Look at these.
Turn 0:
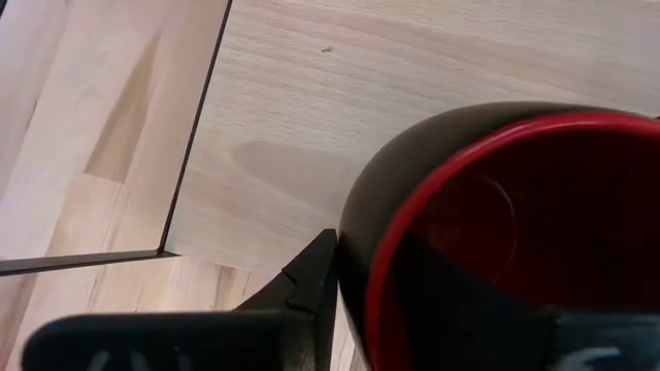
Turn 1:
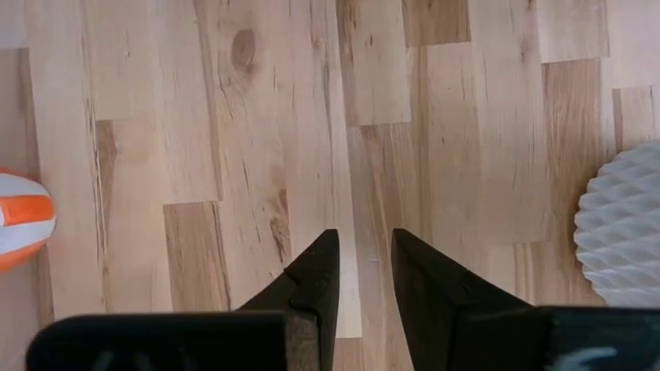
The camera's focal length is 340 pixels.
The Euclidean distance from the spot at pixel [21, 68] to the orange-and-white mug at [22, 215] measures 14 centimetres.
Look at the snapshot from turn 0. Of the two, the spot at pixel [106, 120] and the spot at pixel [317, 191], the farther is the spot at pixel [106, 120].
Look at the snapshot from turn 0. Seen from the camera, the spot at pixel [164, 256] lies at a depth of 18 centimetres.
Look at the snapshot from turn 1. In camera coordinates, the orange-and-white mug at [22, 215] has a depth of 17 centimetres.
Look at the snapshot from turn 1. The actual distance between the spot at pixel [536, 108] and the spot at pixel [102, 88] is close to 30 centimetres.
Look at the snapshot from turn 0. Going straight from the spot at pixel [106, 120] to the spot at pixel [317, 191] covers 17 centimetres.
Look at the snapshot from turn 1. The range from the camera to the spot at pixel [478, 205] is 23 centimetres.
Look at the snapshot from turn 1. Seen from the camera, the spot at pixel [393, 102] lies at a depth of 23 centimetres.
